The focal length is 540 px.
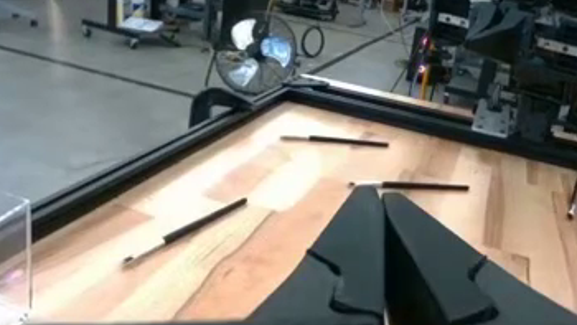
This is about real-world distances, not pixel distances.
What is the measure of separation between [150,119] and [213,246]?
1.994 m

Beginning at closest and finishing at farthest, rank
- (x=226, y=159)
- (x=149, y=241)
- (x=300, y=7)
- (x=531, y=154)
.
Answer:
(x=149, y=241), (x=226, y=159), (x=531, y=154), (x=300, y=7)

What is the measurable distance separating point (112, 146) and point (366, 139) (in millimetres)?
1665

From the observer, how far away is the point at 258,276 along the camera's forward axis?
13.38 inches

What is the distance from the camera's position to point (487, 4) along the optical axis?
0.547 meters

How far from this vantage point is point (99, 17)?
3.389 metres

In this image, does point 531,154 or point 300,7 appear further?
point 300,7

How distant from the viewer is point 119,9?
136.19 inches

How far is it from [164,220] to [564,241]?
0.319m

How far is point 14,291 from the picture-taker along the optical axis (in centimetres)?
30.4

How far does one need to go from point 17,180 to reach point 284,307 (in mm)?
1944

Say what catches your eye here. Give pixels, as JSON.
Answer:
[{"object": "small round fan", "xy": [254, 50]}]

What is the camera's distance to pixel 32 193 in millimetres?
1754

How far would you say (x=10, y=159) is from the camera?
6.241 feet

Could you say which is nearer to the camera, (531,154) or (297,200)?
(297,200)

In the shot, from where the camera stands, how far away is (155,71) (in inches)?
107.40

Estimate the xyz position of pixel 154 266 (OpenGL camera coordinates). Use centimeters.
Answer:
(-8.0, -6.2, -33.8)

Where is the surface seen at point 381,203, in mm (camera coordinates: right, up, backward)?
(17, -7, -97)
